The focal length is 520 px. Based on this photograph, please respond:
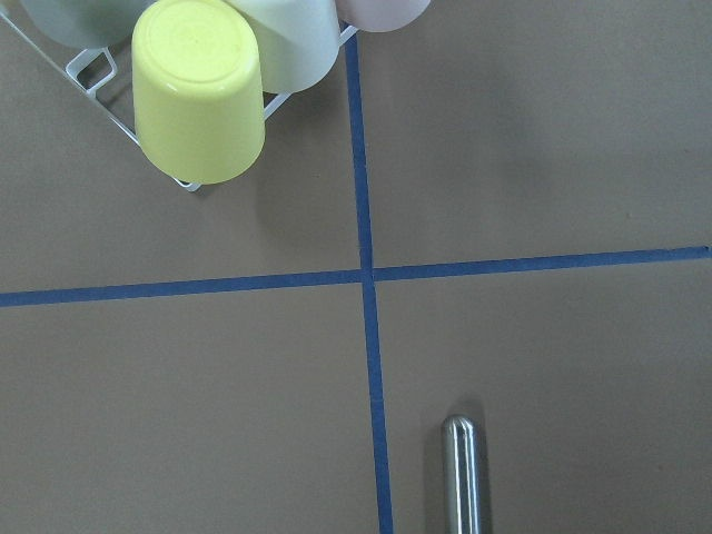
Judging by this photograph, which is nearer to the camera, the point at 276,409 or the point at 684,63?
the point at 276,409

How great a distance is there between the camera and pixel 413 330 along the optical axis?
0.39 m

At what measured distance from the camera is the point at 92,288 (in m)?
0.38

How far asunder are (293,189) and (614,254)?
9.86 inches

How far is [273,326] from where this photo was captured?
1.258 ft

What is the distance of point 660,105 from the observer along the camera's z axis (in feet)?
1.34

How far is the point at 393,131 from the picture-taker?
0.40 metres

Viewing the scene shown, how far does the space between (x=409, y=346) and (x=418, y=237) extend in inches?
3.24

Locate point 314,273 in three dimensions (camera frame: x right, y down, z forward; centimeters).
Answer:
(-3.2, 0.2, 38.8)

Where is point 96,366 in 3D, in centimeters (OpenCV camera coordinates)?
(-19.0, 7.0, 37.7)

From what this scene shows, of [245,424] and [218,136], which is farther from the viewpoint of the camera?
[245,424]

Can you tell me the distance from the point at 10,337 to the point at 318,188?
0.823ft

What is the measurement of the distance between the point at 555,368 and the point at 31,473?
0.39 m

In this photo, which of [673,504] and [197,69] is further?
[673,504]

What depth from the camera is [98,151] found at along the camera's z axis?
39.1cm

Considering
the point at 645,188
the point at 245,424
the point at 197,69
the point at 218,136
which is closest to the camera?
the point at 197,69

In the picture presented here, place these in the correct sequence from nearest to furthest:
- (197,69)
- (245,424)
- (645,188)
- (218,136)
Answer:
(197,69) → (218,136) → (245,424) → (645,188)

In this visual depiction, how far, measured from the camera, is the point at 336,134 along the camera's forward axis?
398 mm

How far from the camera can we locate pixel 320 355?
1.256 feet

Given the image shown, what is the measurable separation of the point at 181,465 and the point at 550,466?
0.27 metres

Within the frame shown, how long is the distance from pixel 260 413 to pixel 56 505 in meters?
0.16

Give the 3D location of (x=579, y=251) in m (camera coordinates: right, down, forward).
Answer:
(0.170, -0.014, 0.395)

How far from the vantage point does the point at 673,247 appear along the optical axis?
398 mm
